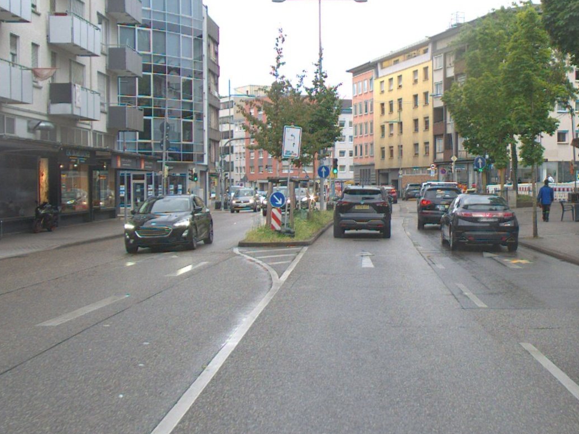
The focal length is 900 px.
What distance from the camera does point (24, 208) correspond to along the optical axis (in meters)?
35.5

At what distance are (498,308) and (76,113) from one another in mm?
30203

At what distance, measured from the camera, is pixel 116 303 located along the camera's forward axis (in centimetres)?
1227

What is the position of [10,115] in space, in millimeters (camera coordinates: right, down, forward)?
(-10212, -3597, 34304)

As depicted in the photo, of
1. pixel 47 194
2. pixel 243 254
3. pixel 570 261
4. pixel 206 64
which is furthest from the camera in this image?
pixel 206 64

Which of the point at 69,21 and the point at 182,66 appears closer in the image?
the point at 69,21

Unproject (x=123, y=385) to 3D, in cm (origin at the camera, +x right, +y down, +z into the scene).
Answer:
(-126, 123, 709)

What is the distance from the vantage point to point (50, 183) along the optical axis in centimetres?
3963

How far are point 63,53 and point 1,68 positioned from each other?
383 inches

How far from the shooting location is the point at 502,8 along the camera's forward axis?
53.8 metres

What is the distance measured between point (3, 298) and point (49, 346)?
518 cm

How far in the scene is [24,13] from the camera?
106ft

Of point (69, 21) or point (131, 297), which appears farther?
point (69, 21)

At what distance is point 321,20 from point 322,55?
4942mm

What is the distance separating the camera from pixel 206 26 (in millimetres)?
77406

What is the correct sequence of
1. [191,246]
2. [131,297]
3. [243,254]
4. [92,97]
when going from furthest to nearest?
[92,97]
[191,246]
[243,254]
[131,297]

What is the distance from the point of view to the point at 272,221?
80.3 feet

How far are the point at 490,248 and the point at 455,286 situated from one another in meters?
8.68

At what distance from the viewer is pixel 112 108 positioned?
4669cm

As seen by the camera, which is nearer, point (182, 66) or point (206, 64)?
point (182, 66)

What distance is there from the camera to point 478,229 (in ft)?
73.5

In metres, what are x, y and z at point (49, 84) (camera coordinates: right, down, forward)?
(-9.81, -5.23, 38.15)

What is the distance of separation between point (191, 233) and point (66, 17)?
55.9 feet
